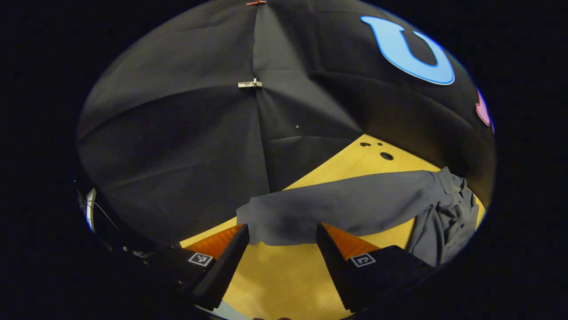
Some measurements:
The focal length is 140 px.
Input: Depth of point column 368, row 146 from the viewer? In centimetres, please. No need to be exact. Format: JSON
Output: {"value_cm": 45}
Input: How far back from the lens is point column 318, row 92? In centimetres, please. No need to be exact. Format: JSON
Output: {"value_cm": 50}
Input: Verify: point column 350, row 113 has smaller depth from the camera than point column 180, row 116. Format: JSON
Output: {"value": false}
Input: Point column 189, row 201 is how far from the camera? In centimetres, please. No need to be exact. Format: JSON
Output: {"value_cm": 50}
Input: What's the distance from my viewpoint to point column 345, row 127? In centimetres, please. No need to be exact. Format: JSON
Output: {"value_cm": 54}
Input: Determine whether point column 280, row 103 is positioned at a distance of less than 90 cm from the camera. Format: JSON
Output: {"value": true}
